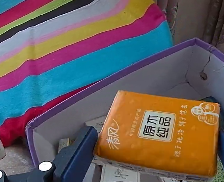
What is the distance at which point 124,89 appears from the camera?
0.293 m

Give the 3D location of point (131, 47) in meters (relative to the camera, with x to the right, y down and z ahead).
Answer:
(0.030, -0.072, 0.303)

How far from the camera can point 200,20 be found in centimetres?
85.2

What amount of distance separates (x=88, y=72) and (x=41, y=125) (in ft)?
0.349

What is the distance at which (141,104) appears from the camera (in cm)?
11.9

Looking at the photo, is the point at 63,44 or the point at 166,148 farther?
the point at 63,44

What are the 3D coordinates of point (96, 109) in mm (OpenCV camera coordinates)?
(-25, 29, 294)

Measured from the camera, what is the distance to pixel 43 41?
356 mm

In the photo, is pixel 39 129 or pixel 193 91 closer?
pixel 39 129

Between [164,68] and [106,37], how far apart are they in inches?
4.58

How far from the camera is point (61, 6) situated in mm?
428

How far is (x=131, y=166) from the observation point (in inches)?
4.11

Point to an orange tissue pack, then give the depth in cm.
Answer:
(159, 135), 10.4 cm

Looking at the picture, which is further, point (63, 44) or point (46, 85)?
point (63, 44)

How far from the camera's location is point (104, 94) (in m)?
0.280

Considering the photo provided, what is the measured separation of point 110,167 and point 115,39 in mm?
208

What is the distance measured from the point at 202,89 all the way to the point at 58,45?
0.286m

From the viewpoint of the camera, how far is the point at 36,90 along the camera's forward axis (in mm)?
280
